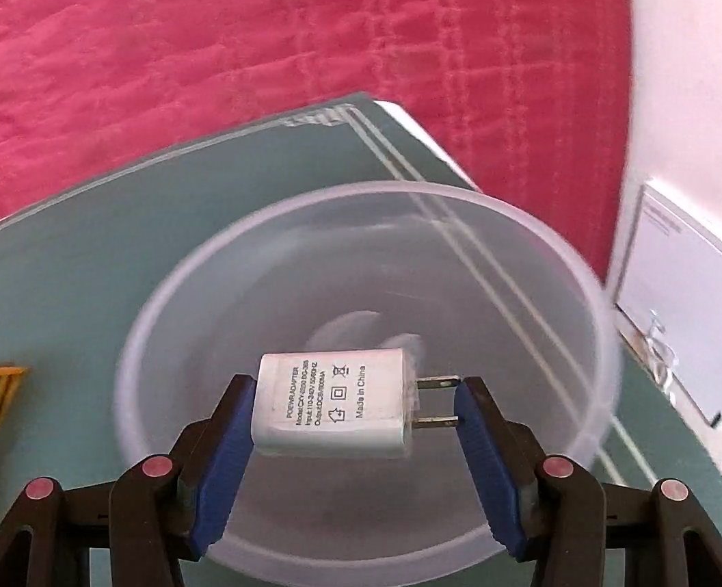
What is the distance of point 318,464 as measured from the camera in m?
0.161

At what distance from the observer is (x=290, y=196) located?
1.127 ft

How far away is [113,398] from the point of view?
8.06 inches

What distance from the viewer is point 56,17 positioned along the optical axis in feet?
1.183

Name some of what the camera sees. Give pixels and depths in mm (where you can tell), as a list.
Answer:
- big clear plastic bowl (191, 304)
- small white plug charger (334, 406): 110 mm

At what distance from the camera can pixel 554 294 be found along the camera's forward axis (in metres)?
0.194

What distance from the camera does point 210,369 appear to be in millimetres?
209

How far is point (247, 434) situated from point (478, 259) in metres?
0.179

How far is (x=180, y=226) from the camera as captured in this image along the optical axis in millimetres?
337

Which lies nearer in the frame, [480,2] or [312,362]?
[312,362]

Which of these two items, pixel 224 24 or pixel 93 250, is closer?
pixel 93 250

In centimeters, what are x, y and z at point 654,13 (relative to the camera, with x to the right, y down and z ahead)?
(51.4, -47.4, 47.2)

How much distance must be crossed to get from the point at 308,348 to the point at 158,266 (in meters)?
0.162

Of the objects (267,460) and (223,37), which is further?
(223,37)

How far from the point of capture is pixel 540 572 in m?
0.053

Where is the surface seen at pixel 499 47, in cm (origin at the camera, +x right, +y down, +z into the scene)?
(20.7, -35.9, 52.1)

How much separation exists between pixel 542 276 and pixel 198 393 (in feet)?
0.604

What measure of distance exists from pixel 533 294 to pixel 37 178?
2.165 ft
